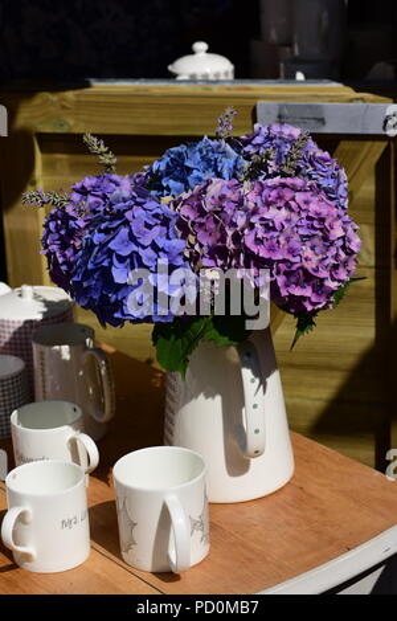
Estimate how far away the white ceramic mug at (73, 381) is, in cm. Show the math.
Opposite edges: (87, 325), (94, 440)
True size ≈ 17.2 cm
Apparent size = √((94 - 87)² + (440 - 325)²) = 115 px
Focal length ≈ 1000 px
Distance from the camera = focal length × true size / apparent size = 1000 × 17.2 / 115 = 149.6 cm
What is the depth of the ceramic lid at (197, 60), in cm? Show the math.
Opposite edges: (167, 66), (234, 68)
True size ≈ 15.4 cm
Apparent size = √((234 - 167)² + (68 - 66)²) = 67 px
Distance from the camera = focal length × true size / apparent size = 1000 × 15.4 / 67 = 229.9 cm
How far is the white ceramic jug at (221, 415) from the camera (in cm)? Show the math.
Opposite edges: (253, 333), (253, 500)
True size ≈ 21.7 cm
Apparent size = 500 - 333 = 167 px
Distance from the camera = focal length × true size / apparent size = 1000 × 21.7 / 167 = 129.9 cm
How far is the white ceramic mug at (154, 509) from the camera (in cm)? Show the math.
Opposite edges: (160, 446), (160, 573)
True size ≈ 14.9 cm
Apparent size = 573 - 446 = 127 px
Distance from the camera = focal length × true size / apparent size = 1000 × 14.9 / 127 = 117.3 cm
